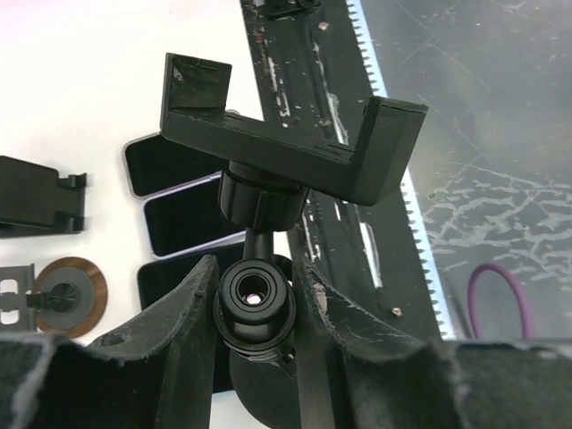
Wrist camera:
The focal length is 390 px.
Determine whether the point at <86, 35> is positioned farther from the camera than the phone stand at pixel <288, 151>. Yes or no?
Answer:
yes
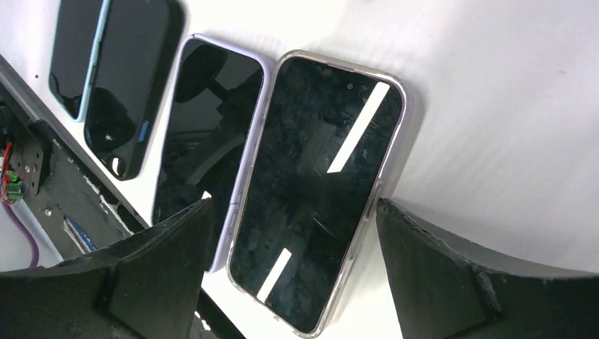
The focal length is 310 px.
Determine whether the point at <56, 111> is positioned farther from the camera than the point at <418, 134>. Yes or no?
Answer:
yes
